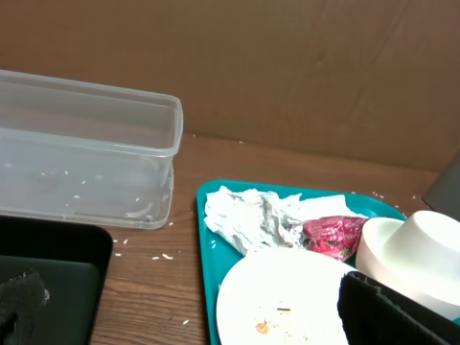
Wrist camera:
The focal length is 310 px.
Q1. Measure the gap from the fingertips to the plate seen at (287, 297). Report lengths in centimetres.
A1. I estimate 22.9 centimetres.

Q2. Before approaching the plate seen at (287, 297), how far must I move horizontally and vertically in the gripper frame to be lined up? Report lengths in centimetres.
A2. Shift 8.9 centimetres right and 15.9 centimetres down.

